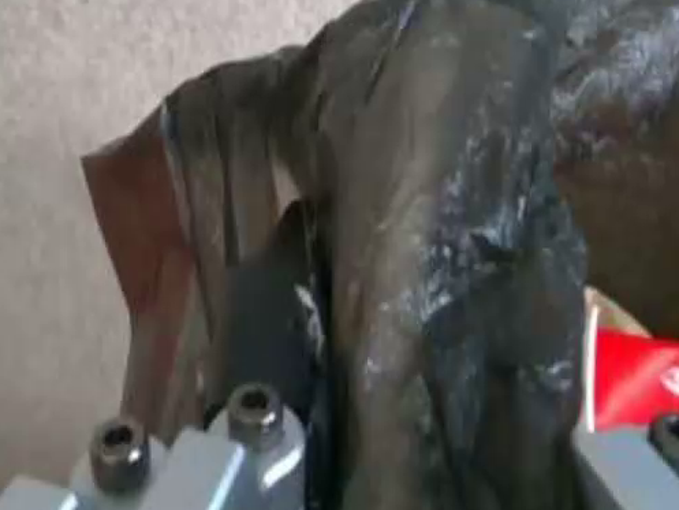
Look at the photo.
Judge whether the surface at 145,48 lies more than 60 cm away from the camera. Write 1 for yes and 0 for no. 0
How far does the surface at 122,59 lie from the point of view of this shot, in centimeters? Somewhere near 38.3 cm.
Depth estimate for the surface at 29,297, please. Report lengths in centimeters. 31.9 cm.
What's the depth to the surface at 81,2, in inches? It's about 14.7 in away.
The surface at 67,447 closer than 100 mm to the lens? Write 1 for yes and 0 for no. 0
